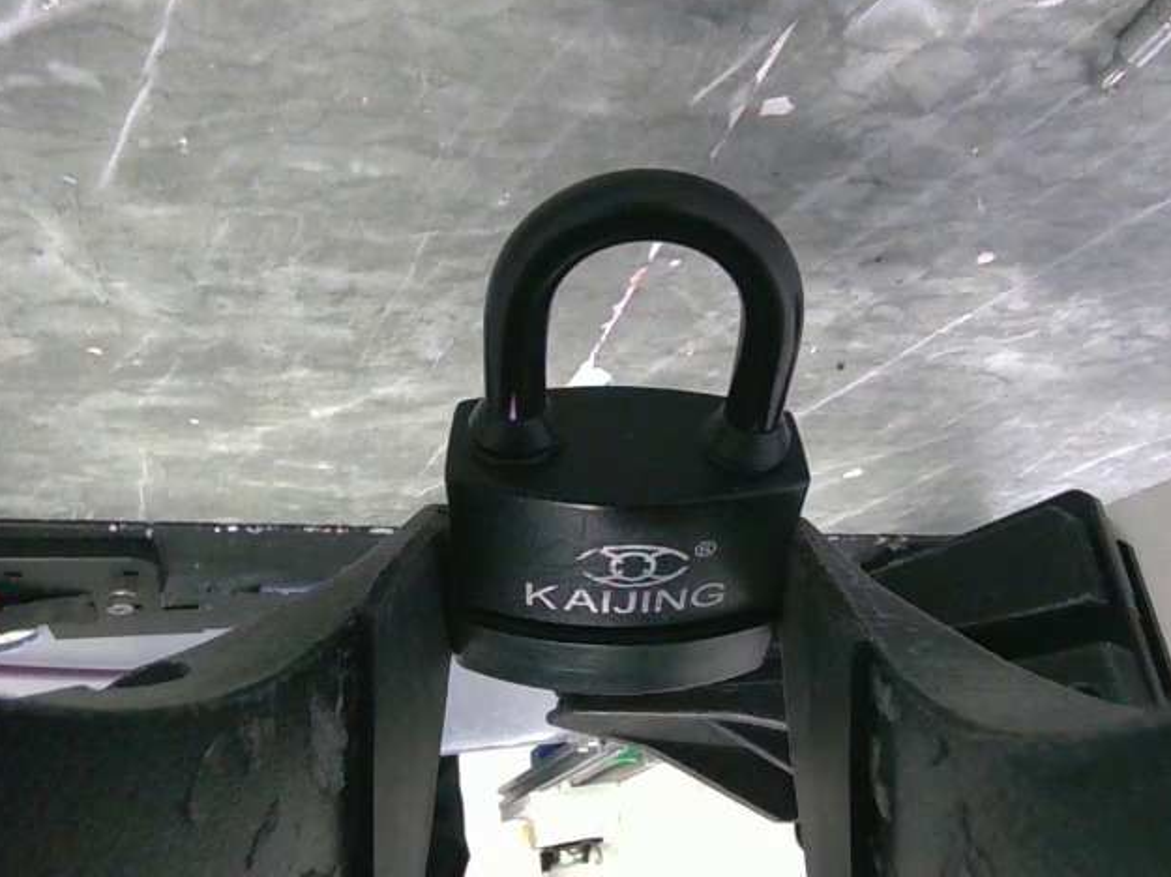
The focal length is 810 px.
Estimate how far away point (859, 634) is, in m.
0.09
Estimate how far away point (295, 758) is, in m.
0.07
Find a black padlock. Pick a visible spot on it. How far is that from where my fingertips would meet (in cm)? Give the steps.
Where the fingertips would meet: at (628, 527), depth ≈ 14.9 cm
Black padlock: at (626, 488), depth ≈ 11.3 cm
Forward = object depth - fingertip depth = 11.3 - 14.9 = -3.6 cm
Right of the fingertips ≈ 0.1 cm
Down from the fingertips ≈ -1.0 cm
Straight-line distance = √(forward² + right² + down²) = √((-3.6)² + 0.1² + (-1.0)²) = 3.7 cm
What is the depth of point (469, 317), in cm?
25.8
